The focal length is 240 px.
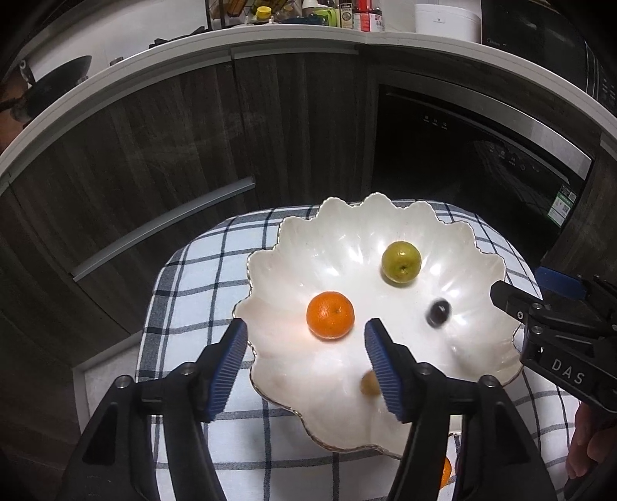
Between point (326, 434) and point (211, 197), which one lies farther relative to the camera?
point (211, 197)

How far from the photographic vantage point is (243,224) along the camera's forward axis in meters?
0.362

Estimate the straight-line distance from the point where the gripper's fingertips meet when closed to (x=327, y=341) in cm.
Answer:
11.0

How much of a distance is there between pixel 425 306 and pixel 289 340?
15.7 centimetres

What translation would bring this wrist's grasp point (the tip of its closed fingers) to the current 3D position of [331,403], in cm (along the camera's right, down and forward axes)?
(2.2, 8.5, 4.6)

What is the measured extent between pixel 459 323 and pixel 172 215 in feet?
1.991

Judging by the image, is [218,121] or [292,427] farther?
[218,121]

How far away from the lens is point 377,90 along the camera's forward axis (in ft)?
1.746

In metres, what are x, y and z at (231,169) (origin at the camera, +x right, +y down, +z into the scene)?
(-0.183, -0.228, 0.531)

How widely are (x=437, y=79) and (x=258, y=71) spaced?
0.416 meters

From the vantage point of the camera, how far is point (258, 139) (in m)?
0.516

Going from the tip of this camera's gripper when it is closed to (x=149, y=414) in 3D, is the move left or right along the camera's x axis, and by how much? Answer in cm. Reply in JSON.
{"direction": "left", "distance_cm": 5.6}

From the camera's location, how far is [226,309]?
262mm

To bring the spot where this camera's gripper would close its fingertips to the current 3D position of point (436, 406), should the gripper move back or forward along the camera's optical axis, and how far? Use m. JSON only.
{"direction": "back", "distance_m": 0.076}

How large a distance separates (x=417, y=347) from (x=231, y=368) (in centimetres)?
19.8

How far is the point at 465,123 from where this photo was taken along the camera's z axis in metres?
0.378

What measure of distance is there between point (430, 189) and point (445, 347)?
517 millimetres

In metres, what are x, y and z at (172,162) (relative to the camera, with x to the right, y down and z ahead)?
(-0.294, -0.221, 0.431)

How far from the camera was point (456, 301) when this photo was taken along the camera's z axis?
9.43 inches

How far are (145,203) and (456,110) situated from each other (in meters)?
0.751

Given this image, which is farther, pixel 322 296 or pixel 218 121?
pixel 218 121

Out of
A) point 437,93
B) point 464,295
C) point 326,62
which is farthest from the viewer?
point 326,62

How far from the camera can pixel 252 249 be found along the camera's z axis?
12.80 inches

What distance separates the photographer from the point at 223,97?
0.396 meters

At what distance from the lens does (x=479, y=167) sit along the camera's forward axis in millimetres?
406

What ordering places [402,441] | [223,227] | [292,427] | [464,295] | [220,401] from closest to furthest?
[220,401] < [402,441] < [292,427] < [464,295] < [223,227]

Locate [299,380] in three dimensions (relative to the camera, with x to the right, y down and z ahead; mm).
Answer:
(-6, 101, 185)
